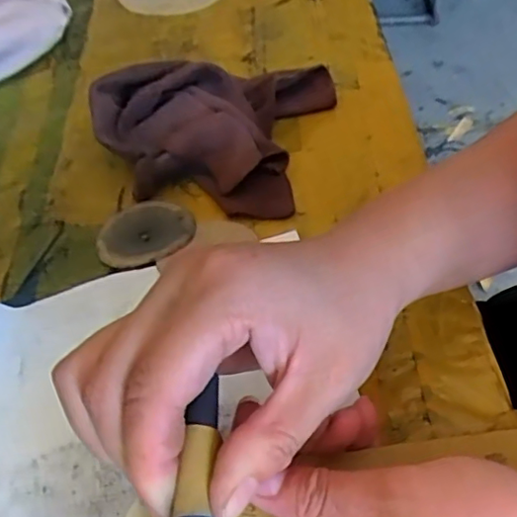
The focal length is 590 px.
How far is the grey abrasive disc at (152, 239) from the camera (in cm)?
36.3
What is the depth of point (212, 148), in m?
0.38
